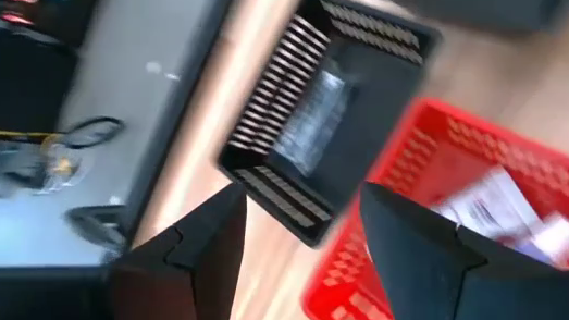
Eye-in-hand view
Is the gripper lined up with the black basket at <325, 113> to within 20 mm?

no

Report the depth value at the black basket at <325, 113>. Tell me briefly.

Close to 287 mm.

What distance along the pointing axis separates the jaws from the red basket at <467, 201>? Tell me briefly.

99 mm in the pointing direction.

In the photo, does the red basket at <467, 201> appear to the left of the hand?

no

In the wrist image, what vertical offset does the red basket at <467, 201> have from the end effector's pointing axis? Tell me briefly.

Looks like 57 mm down.

